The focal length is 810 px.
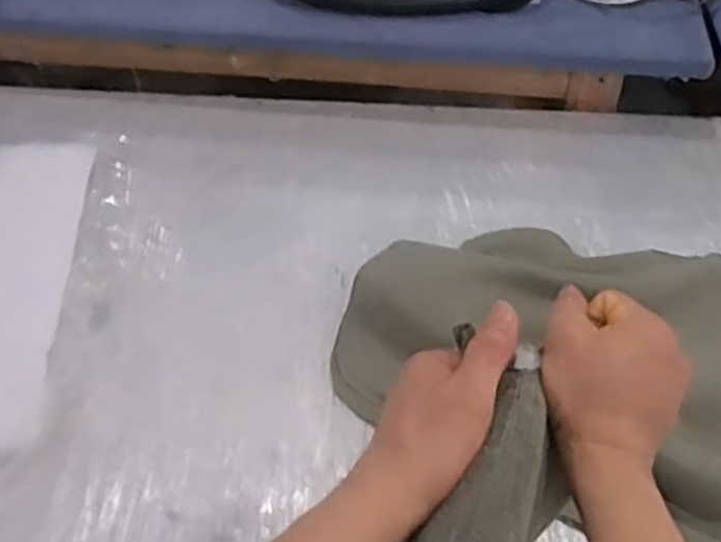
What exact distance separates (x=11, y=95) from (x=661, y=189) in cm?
105.6

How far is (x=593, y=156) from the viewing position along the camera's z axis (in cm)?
119.4

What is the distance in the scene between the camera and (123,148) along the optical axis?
1.250 meters

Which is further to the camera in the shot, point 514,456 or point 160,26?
point 160,26

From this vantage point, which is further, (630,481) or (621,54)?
(621,54)

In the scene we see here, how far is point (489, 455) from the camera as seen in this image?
0.458 meters

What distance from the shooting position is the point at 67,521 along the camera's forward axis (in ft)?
2.958

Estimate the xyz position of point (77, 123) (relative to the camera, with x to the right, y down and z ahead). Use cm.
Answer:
(-44.7, -23.8, 129.0)

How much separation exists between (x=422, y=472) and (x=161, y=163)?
0.884 metres

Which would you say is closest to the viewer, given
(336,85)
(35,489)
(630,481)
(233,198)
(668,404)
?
(630,481)

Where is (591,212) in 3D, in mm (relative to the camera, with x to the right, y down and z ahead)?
(331, -86, 1140)

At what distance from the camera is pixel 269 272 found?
1098 millimetres

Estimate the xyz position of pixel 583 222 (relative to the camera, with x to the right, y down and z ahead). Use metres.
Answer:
(0.318, -0.070, 1.133)

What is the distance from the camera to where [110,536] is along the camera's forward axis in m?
0.896

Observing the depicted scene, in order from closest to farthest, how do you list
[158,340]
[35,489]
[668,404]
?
[668,404] → [35,489] → [158,340]

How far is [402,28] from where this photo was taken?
1305 mm

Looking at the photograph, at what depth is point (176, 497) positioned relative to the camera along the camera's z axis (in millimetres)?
919

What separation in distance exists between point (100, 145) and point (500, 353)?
941 millimetres

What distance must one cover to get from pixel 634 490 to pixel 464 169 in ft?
2.630

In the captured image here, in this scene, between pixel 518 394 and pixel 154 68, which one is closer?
pixel 518 394

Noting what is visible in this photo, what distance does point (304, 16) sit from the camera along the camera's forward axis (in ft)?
4.339

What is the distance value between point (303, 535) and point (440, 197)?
2.629ft

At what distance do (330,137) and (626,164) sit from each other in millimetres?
457
